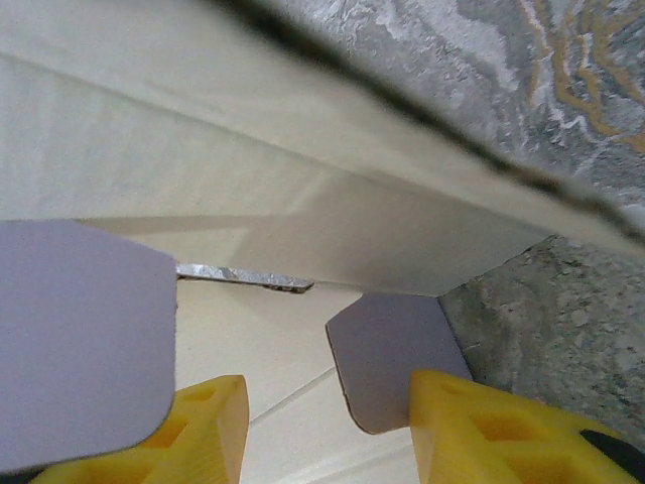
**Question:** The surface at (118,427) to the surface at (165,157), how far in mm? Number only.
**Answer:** 41

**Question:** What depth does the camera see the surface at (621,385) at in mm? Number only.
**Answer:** 90

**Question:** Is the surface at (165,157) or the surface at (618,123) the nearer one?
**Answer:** surface at (165,157)

